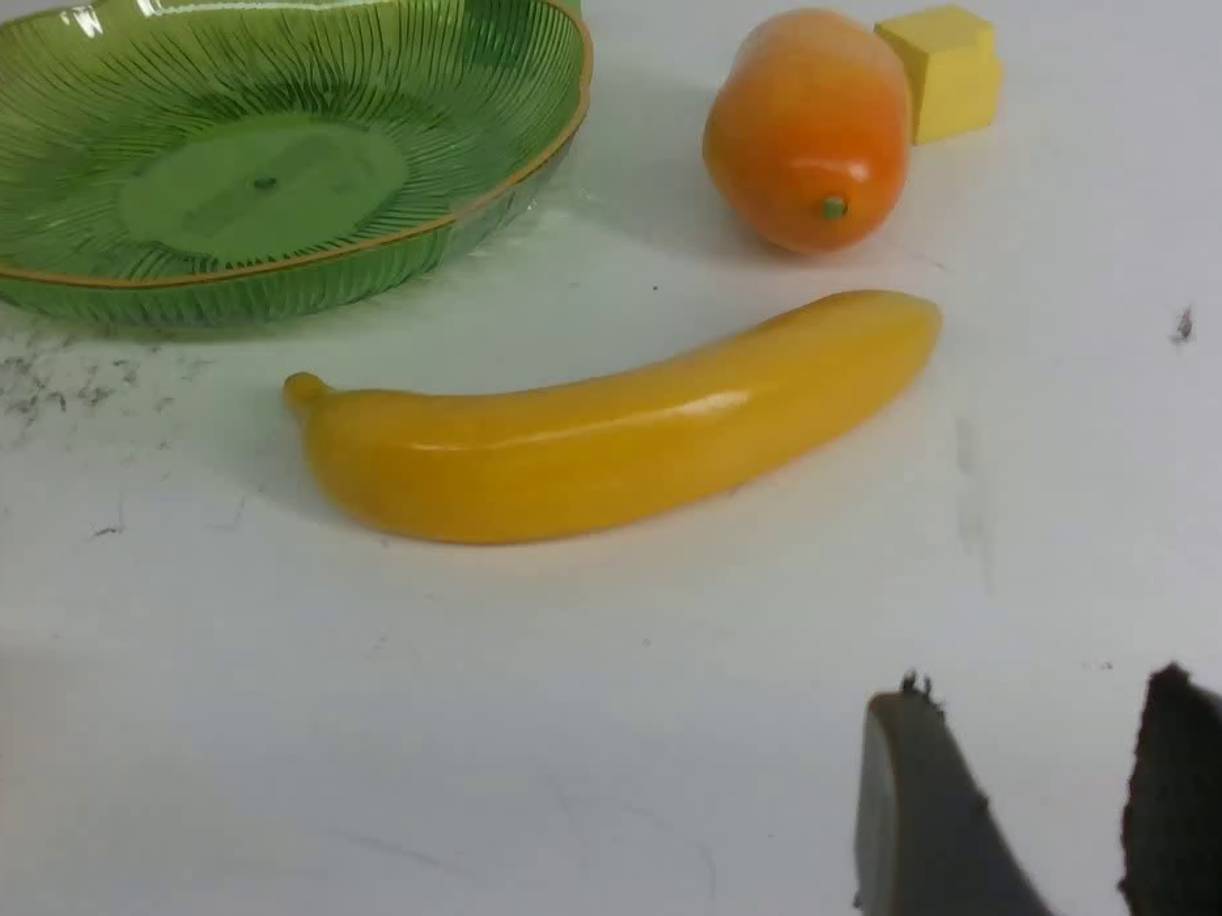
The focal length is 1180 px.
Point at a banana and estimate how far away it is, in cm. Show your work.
Pixel: (614, 424)
Edge pixels: (311, 473), (909, 385)
Apparent size = sqrt((909 - 311)**2 + (473 - 385)**2) = 604 px
Physical size ~ 16.1 cm
Distance from the camera = focal length * physical size / apparent size = 1180 * 16.1 / 604 = 31.5 cm
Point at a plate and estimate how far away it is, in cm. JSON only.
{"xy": [104, 158], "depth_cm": 45.7}
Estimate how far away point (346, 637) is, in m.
0.28
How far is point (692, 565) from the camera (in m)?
0.29
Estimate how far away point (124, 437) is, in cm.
34.4
